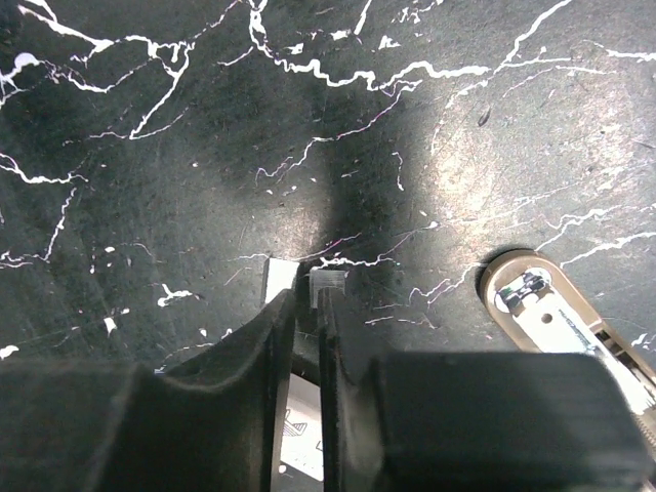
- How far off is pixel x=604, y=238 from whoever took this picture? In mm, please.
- 133 mm.
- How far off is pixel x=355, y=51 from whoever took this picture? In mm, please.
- 130 mm.
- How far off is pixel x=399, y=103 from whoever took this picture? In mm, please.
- 132 mm.
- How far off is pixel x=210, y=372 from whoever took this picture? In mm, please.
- 71 mm.
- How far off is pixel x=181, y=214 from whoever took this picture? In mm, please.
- 154 mm.
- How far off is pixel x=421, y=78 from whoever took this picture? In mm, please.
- 129 mm.
